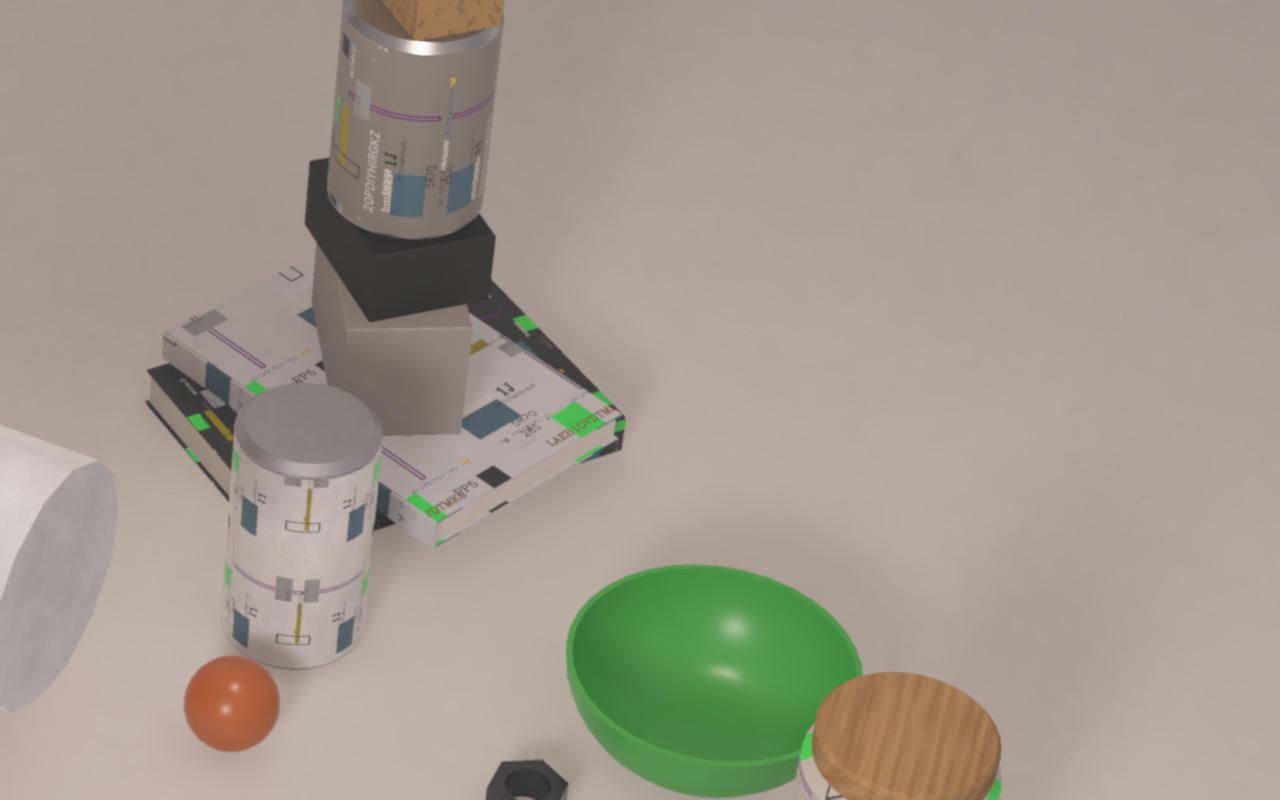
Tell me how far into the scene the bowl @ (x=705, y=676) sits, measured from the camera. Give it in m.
Looks like 1.82 m.
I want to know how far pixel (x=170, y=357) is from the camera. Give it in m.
It's about 1.93 m away.
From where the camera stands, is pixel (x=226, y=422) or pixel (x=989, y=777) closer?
Pixel (x=989, y=777) sits closer.
